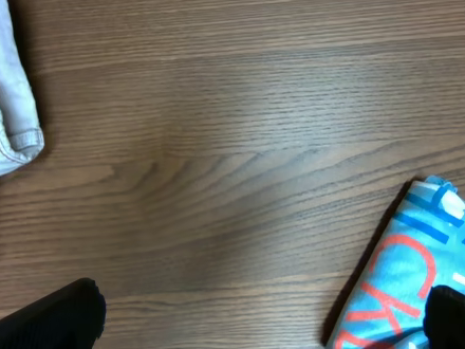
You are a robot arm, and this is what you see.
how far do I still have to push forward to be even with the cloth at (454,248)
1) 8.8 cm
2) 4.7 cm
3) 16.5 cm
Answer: 3)
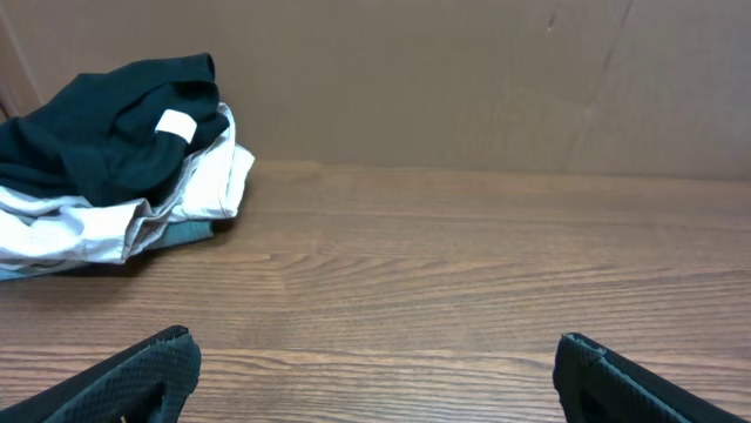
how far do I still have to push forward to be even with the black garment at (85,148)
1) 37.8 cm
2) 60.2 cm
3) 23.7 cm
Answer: 3)
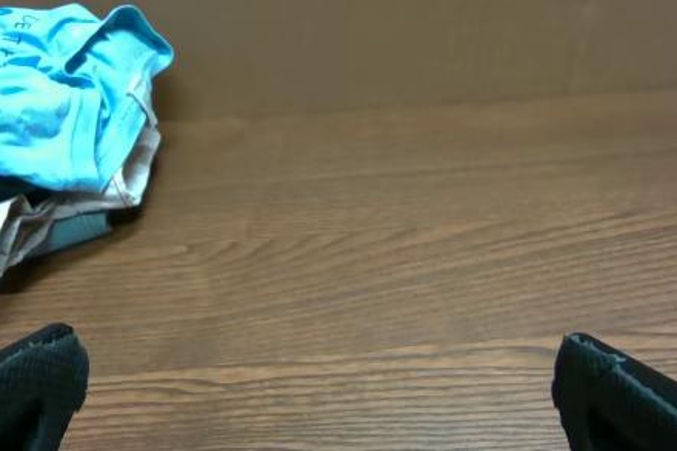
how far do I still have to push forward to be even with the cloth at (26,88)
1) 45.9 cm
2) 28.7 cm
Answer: 2)
